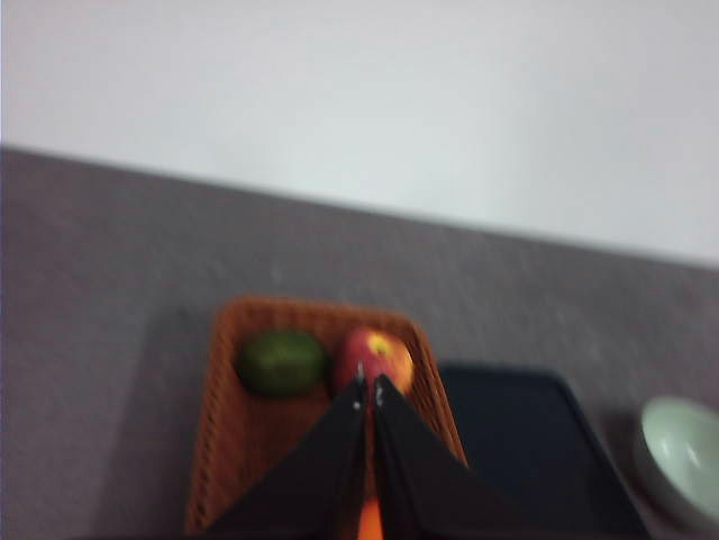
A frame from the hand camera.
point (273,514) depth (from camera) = 7.2 cm
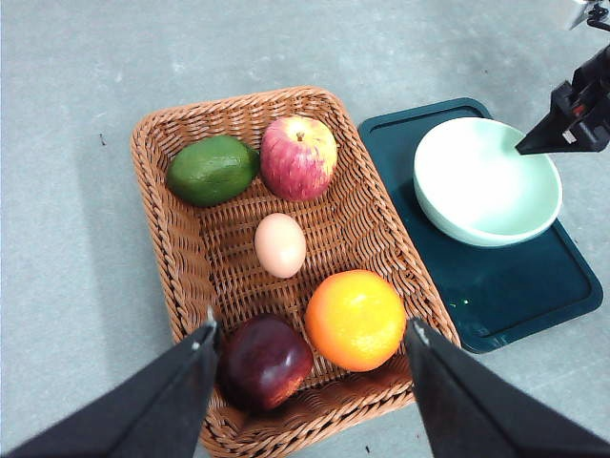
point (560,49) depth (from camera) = 59.5 cm
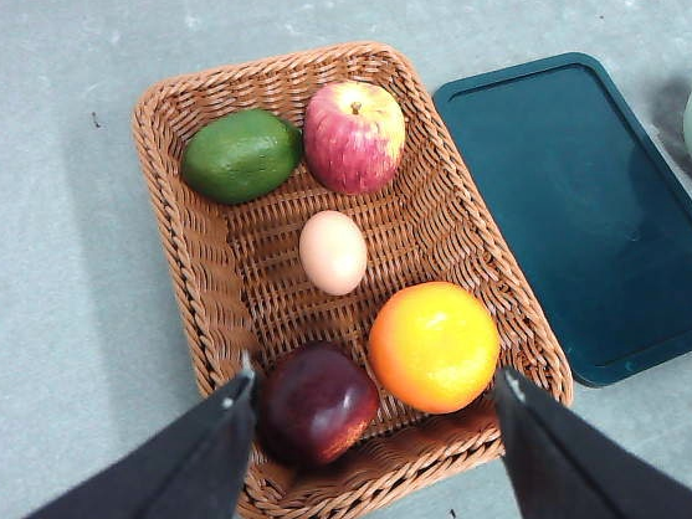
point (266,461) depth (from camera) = 31.0 cm
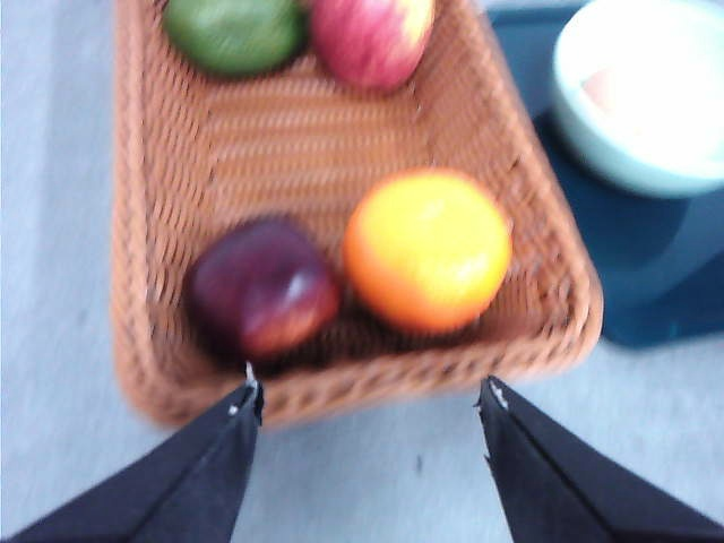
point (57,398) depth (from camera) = 24.4 cm
